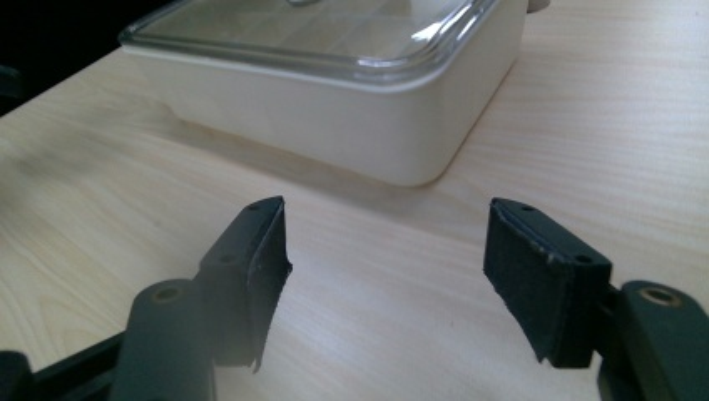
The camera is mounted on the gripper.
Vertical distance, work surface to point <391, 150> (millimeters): 35
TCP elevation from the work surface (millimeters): 78
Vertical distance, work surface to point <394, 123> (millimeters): 56
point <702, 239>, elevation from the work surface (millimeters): 0
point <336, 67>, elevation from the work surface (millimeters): 81
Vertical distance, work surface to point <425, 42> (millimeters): 83
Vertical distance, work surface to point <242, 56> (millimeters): 81
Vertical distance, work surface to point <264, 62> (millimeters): 81
